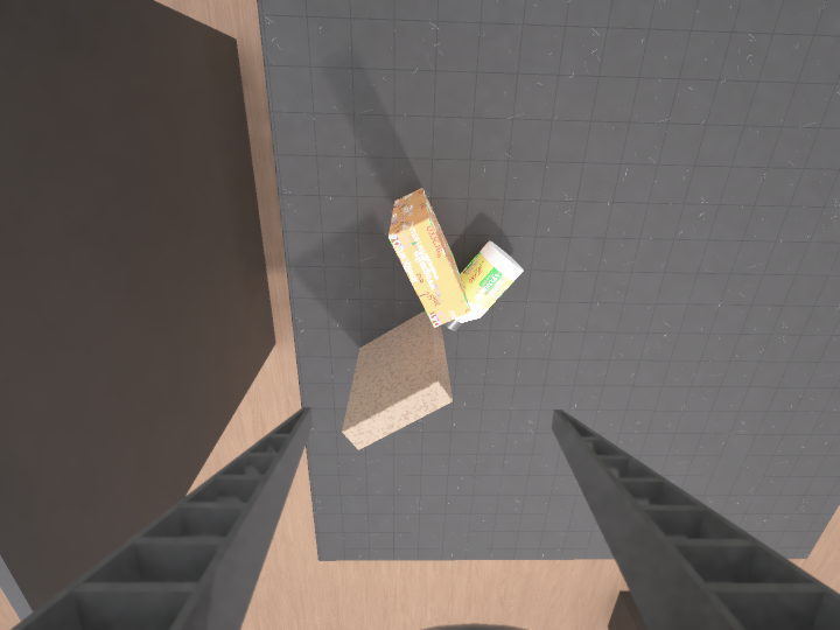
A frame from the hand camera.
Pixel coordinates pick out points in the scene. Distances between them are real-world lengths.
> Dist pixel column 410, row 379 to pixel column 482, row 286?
around 13.2 centimeters
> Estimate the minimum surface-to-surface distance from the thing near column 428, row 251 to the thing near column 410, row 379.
around 5.1 centimeters
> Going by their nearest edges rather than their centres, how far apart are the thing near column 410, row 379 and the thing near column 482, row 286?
around 0.7 centimeters
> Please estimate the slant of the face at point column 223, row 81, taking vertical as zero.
around 0°
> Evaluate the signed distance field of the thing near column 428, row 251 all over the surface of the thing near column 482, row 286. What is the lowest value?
around 1.4 centimeters
